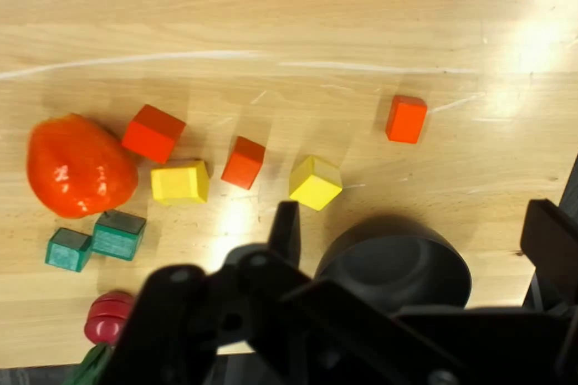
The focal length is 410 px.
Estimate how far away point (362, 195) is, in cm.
43.0
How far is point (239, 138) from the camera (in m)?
0.378
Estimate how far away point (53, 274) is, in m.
0.455
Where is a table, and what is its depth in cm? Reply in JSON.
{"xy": [490, 167], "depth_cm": 42.2}
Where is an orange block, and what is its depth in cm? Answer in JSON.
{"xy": [407, 120], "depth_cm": 36.2}
